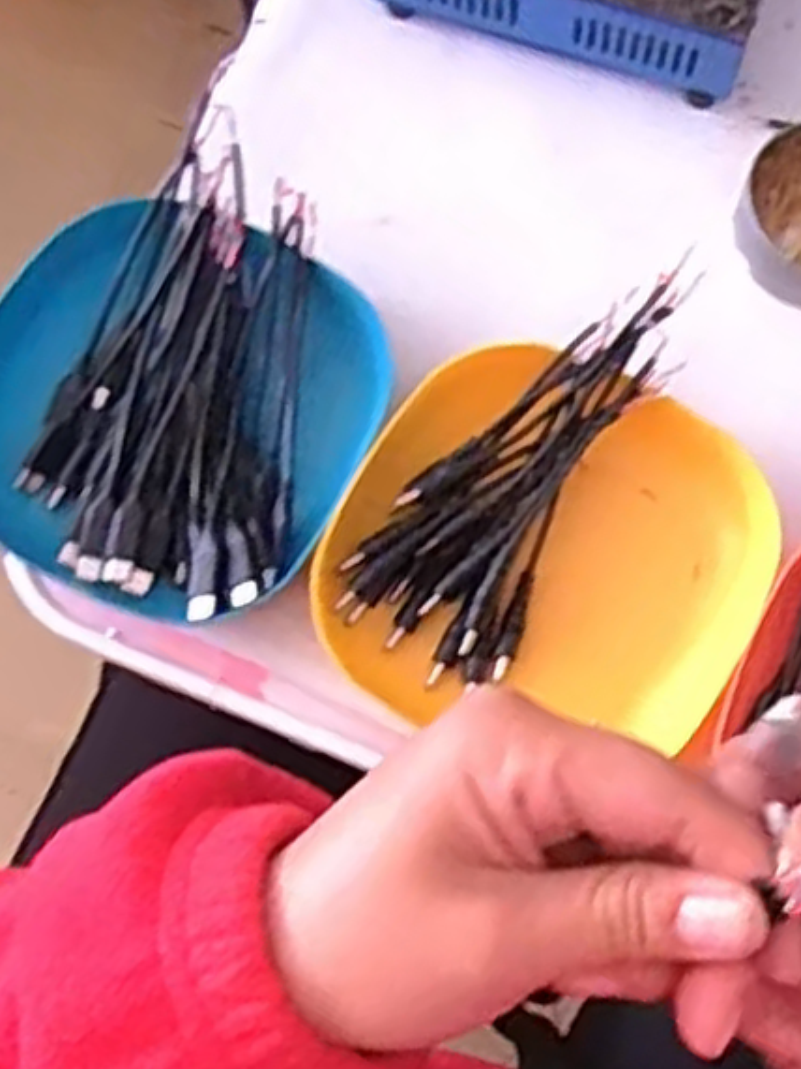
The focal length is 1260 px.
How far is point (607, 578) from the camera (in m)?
0.421
